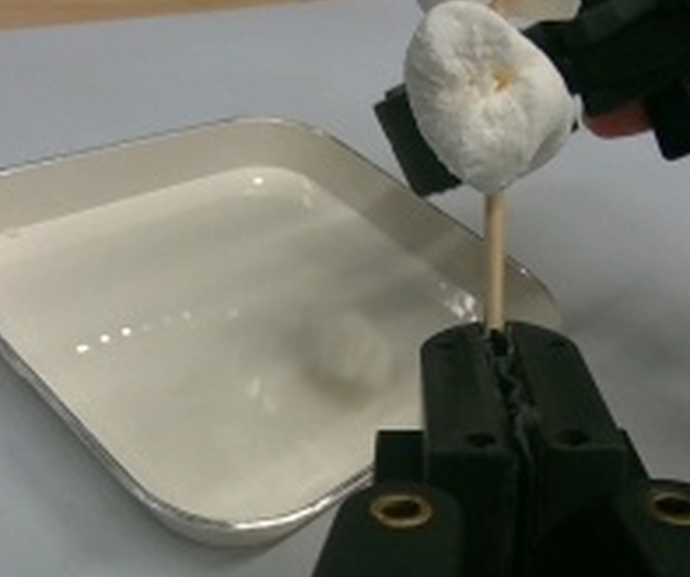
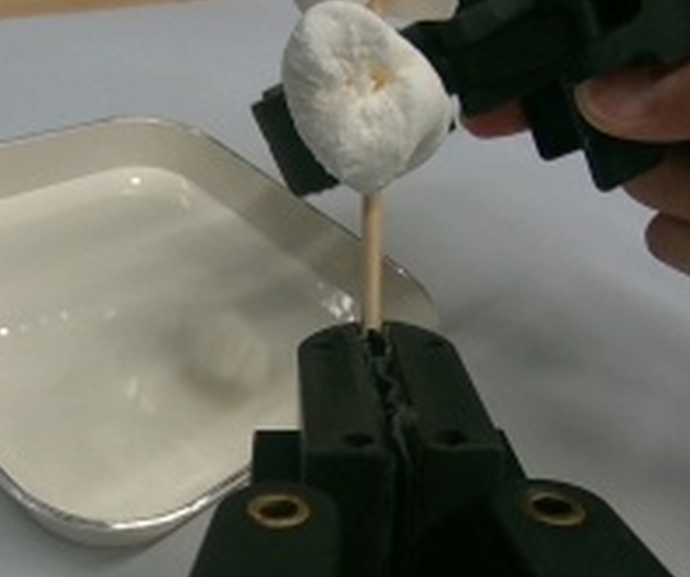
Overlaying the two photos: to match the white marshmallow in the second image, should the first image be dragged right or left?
left
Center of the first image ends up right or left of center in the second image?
left
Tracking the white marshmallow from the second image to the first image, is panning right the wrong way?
no
